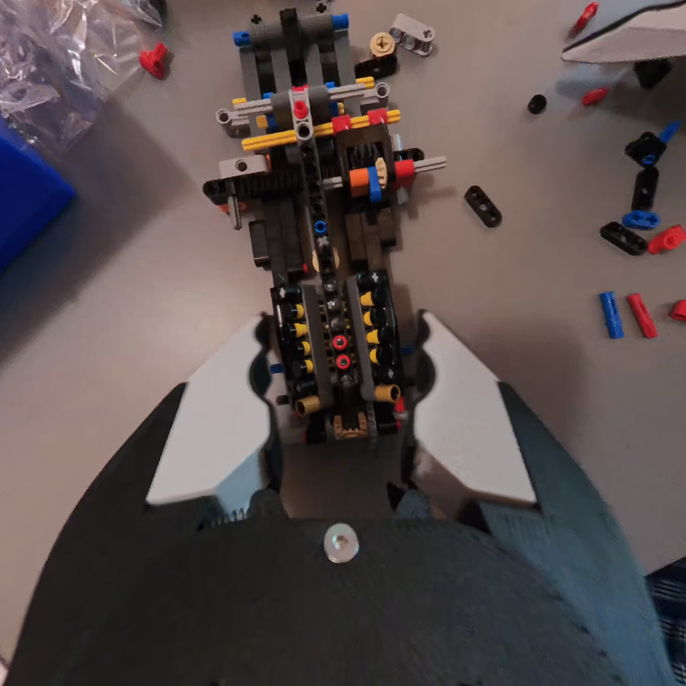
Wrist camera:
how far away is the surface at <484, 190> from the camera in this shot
Somewhere near 6.0 inches.
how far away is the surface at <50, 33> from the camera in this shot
Somewhere near 5.9 inches.
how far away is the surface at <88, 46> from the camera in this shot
Somewhere near 5.9 inches.
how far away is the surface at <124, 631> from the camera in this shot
Somewhere near 1.6 inches.
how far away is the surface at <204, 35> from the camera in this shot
Somewhere near 6.1 inches.
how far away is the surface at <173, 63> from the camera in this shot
Somewhere near 6.1 inches.
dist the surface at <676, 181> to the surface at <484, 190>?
3.9 inches
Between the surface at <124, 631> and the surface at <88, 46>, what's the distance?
Best guess: 9.7 inches.
